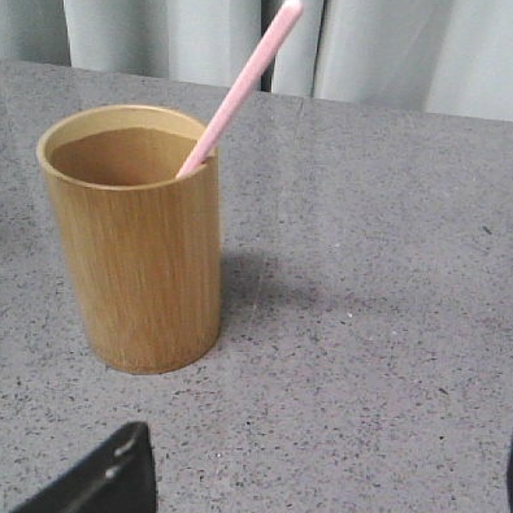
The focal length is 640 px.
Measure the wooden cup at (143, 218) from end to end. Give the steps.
Real span ≈ 14.6 cm
Endpoints: (113, 105), (184, 365)
Apparent span = √((184 - 113)² + (365 - 105)²) = 270 px
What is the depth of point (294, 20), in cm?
24.1
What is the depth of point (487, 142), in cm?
61.2
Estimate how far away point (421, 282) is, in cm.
45.5
